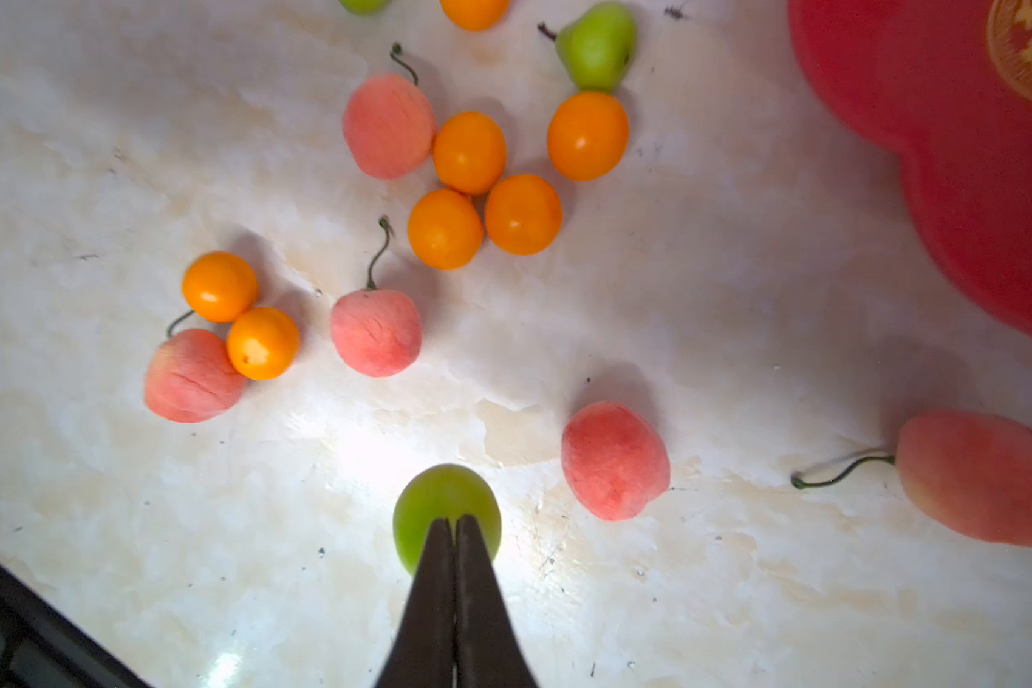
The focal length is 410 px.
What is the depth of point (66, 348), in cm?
23.9
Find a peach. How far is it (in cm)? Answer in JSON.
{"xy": [197, 386], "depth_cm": 18.3}
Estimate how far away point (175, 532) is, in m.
0.23
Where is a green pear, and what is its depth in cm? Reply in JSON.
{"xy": [598, 42], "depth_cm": 16.3}
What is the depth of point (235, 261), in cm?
20.1
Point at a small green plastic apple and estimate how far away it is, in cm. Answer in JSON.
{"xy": [447, 492], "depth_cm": 11.3}
